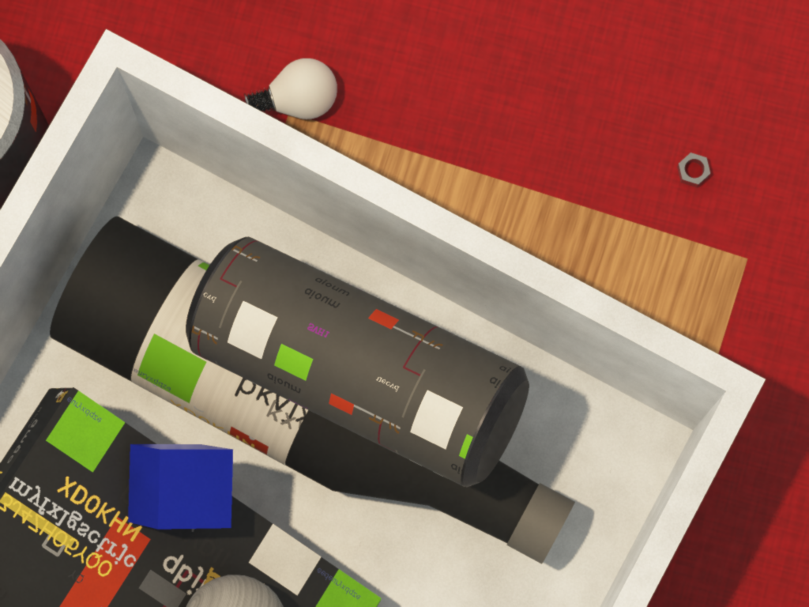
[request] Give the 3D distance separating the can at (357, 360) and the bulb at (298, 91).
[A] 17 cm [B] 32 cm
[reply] A
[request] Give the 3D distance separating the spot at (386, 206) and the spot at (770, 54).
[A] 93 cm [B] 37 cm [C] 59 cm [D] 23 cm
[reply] D
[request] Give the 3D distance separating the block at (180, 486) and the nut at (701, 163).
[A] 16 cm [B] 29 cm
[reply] B
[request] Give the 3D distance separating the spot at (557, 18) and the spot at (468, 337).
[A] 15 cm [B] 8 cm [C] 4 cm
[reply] A
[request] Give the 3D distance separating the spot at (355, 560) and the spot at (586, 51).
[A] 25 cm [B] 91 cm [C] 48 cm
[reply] A
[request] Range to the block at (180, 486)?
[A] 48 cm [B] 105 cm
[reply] B
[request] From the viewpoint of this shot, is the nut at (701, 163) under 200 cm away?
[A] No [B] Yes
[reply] B
